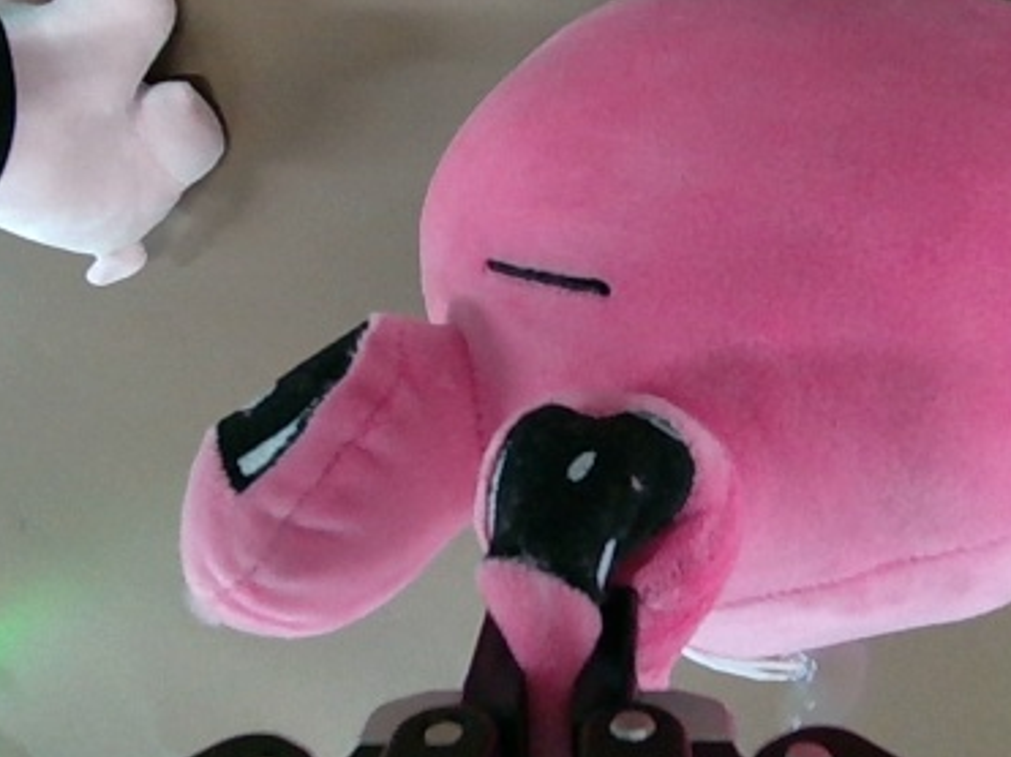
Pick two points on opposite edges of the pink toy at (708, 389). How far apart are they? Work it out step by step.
Real span ≈ 13.1 cm
Opposite edges: (535, 52), (837, 641)
Apparent span = √((837 − 535)² + (641 − 52)²) = 662 px
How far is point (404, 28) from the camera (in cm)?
36.5
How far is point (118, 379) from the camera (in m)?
0.55
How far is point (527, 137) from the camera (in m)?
0.20
